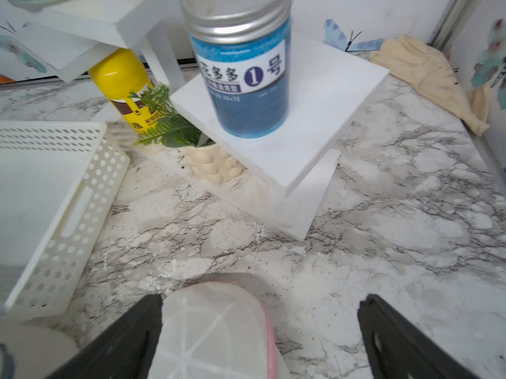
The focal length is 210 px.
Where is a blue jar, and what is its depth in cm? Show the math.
Location: (242, 81)
Edge pixels: (199, 69), (289, 69)
Apparent span = 289 − 199 = 90 px
Physical span ≈ 5.6 cm
Depth = focal length × physical span ÷ apparent span = 210 × 5.6 ÷ 90 = 13.1 cm
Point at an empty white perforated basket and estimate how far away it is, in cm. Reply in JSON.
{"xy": [81, 203], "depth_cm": 29.1}
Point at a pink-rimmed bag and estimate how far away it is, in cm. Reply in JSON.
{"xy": [212, 335], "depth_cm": 20.7}
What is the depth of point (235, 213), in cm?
32.4
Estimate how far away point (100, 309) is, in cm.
28.1
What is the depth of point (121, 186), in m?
0.363
